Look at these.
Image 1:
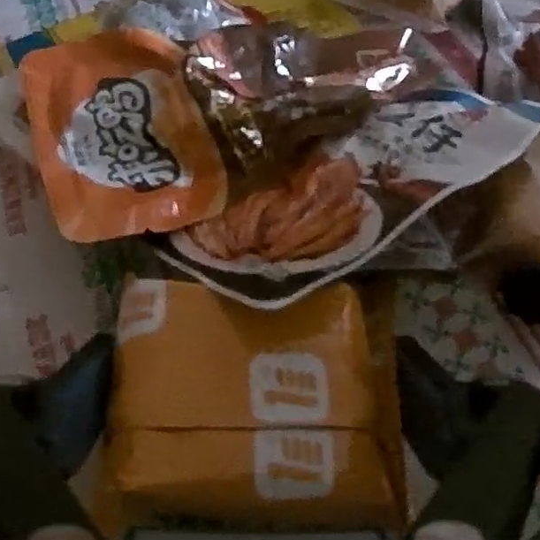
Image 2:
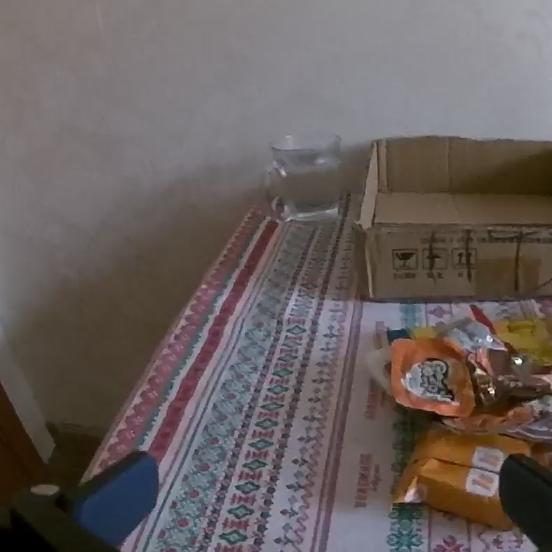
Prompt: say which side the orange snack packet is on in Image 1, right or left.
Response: left

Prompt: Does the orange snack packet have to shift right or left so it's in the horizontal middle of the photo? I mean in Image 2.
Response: left

